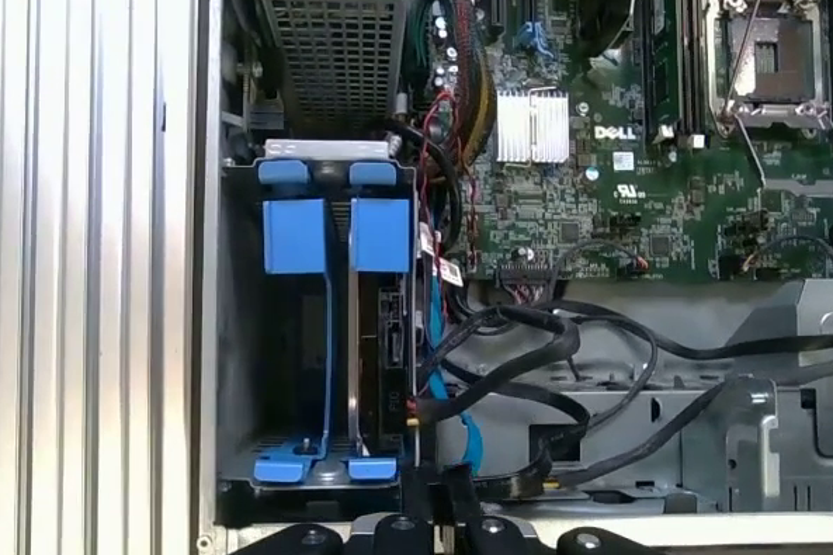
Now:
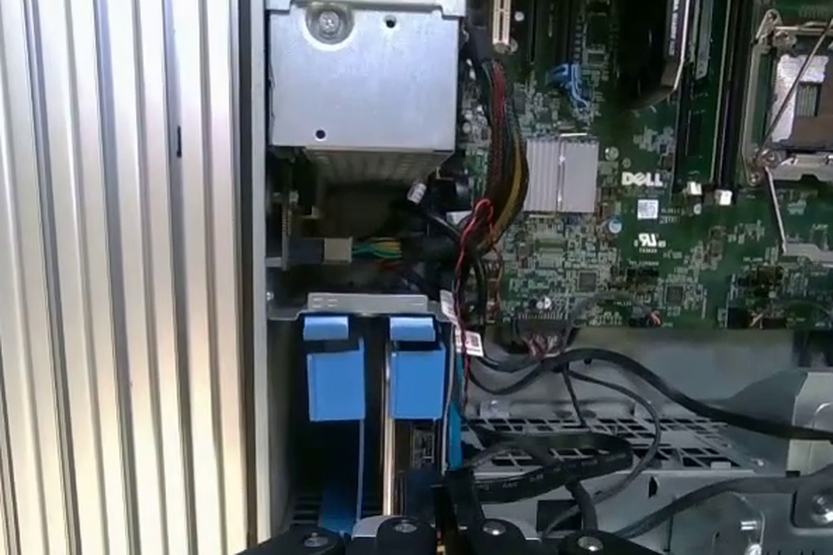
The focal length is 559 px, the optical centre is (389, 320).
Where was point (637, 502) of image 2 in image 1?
[639, 426]
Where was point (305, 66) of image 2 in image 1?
out of view
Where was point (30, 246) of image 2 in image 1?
[11, 205]
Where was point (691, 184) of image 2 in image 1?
[663, 128]
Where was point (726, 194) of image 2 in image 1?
[699, 137]
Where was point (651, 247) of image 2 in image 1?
[631, 198]
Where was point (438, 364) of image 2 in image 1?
[402, 214]
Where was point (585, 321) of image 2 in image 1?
[571, 273]
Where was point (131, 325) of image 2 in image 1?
[106, 284]
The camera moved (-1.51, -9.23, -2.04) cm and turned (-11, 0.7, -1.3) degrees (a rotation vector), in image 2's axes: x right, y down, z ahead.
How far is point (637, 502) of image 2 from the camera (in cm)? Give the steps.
Same point in image 1: (639, 426)
Lens distortion: small
Without the rotation = (639, 426) rotated by (11, -0.7, 1.3) degrees = (625, 323)
Disparity in y = 323 − 502 = -179 px
Pixels from centre = 323 − 320 = 3 px
Depth = (focal length × move down − pixels from centre × move ahead) ÷ disparity = (559 × (-9.23) − 3 × (-2.04)) ÷ (-179) = (-5159.57 − (-6.12)) ÷ (-179) = -5153.45 ÷ (-179) = 28.8 cm
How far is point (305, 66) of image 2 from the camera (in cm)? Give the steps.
Same point in image 1: out of view, so can't triangulate
Depth by eye ≈ 18.2 cm
